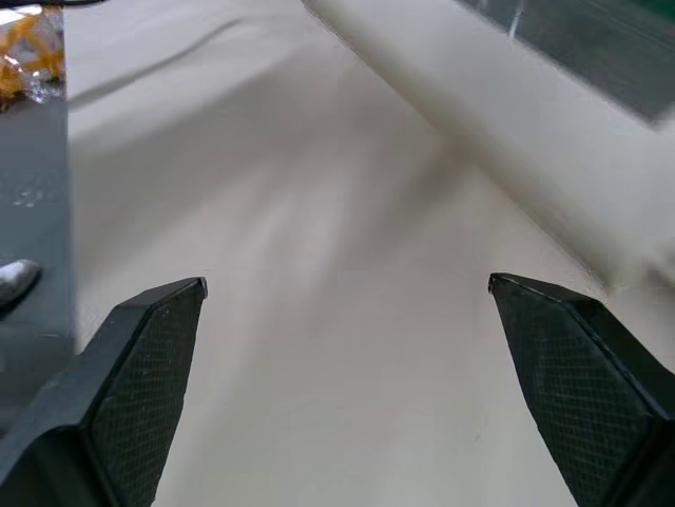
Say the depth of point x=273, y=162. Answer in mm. around 241 millimeters
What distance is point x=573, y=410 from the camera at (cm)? around 7.0 centimeters
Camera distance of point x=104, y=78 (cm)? around 29.3 centimeters
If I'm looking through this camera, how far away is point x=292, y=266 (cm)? around 20.1 centimeters
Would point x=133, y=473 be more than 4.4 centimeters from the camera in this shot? yes
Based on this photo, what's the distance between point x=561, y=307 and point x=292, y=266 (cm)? around 14.0 centimeters
